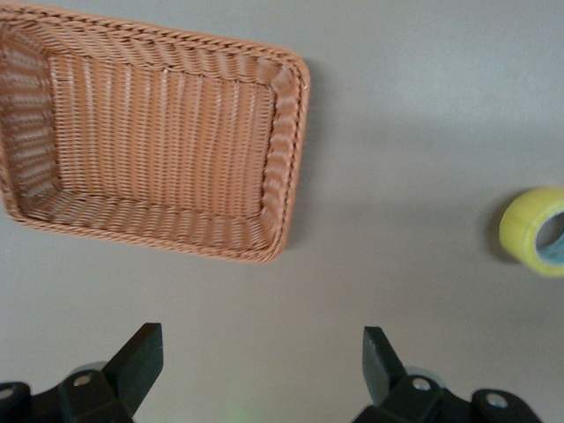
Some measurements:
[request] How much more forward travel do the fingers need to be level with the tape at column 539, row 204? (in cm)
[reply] 27 cm
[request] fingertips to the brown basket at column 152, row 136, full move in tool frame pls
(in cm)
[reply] left 16 cm / up 14 cm / forward 28 cm
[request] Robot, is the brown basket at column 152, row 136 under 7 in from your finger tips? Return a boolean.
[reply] false
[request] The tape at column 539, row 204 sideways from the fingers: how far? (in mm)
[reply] right 330 mm
